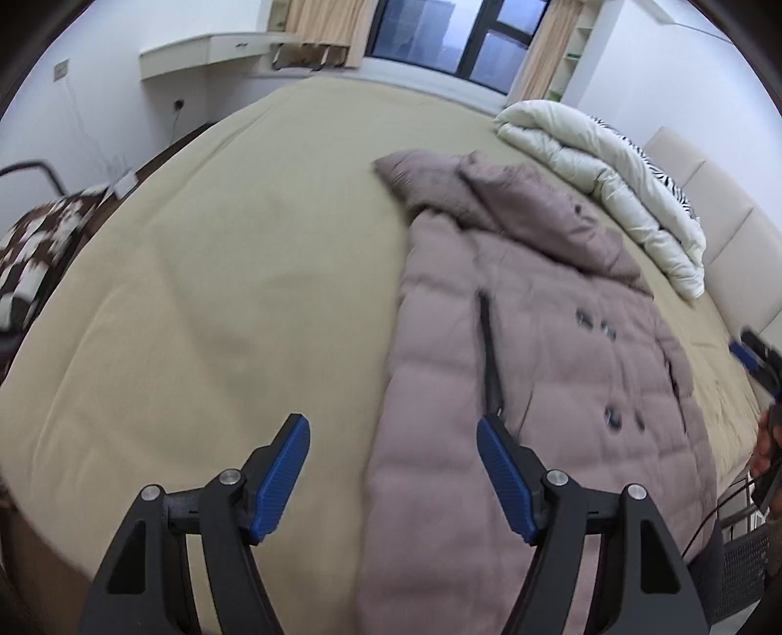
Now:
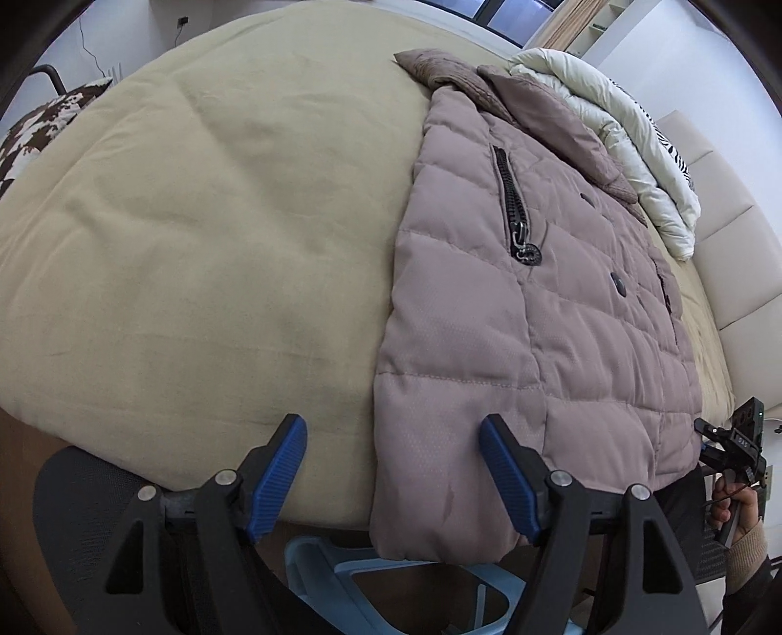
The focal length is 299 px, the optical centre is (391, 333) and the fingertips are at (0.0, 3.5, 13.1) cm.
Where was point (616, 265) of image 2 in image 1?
[612, 391]
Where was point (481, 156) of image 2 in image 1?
[460, 323]
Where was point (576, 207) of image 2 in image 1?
[568, 344]
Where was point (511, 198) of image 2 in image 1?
[492, 374]
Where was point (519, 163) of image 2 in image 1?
[504, 310]
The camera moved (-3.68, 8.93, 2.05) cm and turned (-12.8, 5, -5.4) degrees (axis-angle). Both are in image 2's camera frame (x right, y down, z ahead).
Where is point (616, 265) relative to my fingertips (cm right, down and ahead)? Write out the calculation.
Match in image 1: (612, 391)
Lens distortion: too large to triangulate
Depth by eye ≈ 22.3 cm
Right of the camera ≈ 21.7 cm
Down from the camera ≈ -6.6 cm
From the fingertips = (right, down, depth) - fingertips = (21.7, -6.6, 22.3) - (0.0, 3.5, 13.1) = (21.7, -10.1, 9.2) cm
Between the fingers? no
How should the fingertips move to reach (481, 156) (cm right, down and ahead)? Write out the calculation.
Match in image 1: (460, 323)
Lens distortion: too large to triangulate
Depth by eye ≈ 20.6 cm
Right of the camera ≈ 7.4 cm
Down from the camera ≈ -14.5 cm
From the fingertips = (right, down, depth) - fingertips = (7.4, -14.5, 20.6) - (0.0, 3.5, 13.1) = (7.4, -18.0, 7.5) cm
Between the fingers? no
